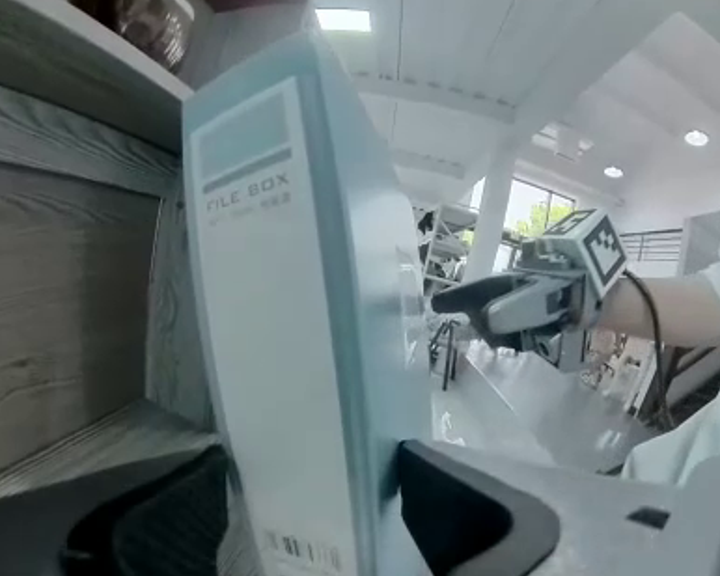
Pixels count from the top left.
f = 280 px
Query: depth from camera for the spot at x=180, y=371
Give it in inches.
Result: About 11.9 inches from the camera.
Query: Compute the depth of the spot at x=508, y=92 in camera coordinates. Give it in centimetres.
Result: I'd estimate 251.6 centimetres.
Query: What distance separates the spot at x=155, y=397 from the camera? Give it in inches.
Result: I'd estimate 12.1 inches.
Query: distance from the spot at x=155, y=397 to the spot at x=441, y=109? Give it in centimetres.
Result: Just about 371.6 centimetres.
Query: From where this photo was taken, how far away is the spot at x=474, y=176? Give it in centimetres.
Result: 430.5 centimetres from the camera.
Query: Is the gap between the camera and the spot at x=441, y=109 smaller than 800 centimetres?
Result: yes
